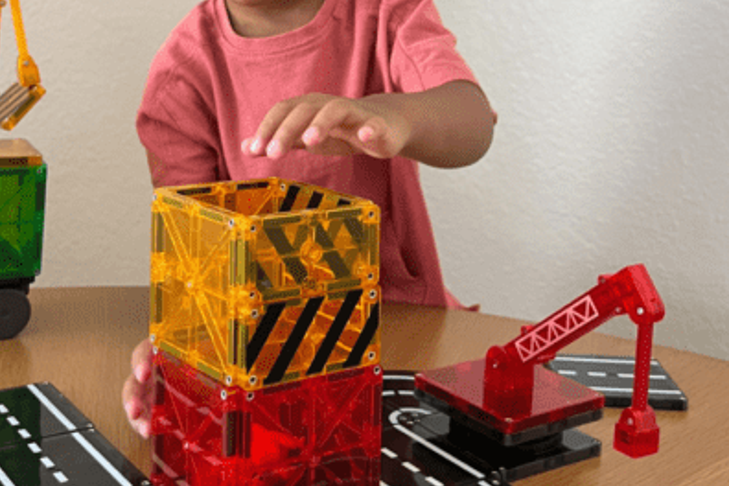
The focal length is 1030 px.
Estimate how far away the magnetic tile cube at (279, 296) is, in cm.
52.1
